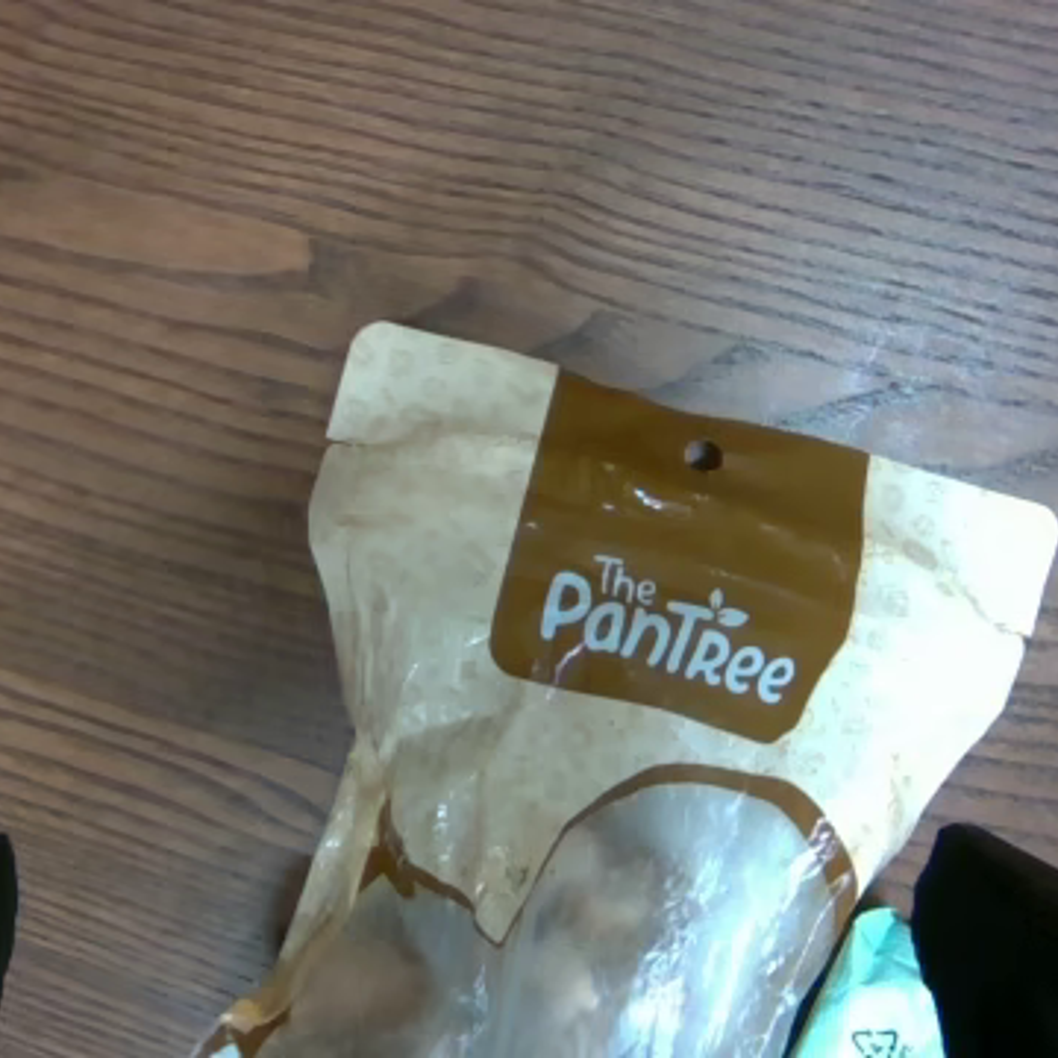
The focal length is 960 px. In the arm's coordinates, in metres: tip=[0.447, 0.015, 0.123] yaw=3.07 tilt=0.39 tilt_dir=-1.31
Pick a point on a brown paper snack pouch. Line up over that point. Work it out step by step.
Brown paper snack pouch: pixel (680, 612)
Where the gripper would land: (511, 667)
Offset right in the image ≈ 0.032 m
Offset up in the image ≈ 0.010 m
Image right, in the arm's axes = (cos(yaw), sin(yaw)) = (cos(3.07), sin(3.07)) = (-0.997, 0.072)
Image up, in the arm's axes = (-sin(yaw), cos(yaw)) = (-0.072, -0.997)
Move = offset right × image right + offset up × image up = 0.032 × (-0.997, 0.072) + 0.010 × (-0.072, -0.997) = (-0.033, -0.008) m
Goal = tip + move = (0.447, 0.015) + (-0.033, -0.008) = (0.414, 0.007) m
Length of the move = √((-0.033)² + (-0.008)²) = 0.034 m
Lined up before moving (within 0.02 m)? 0.034 ≥ 0.02, so no
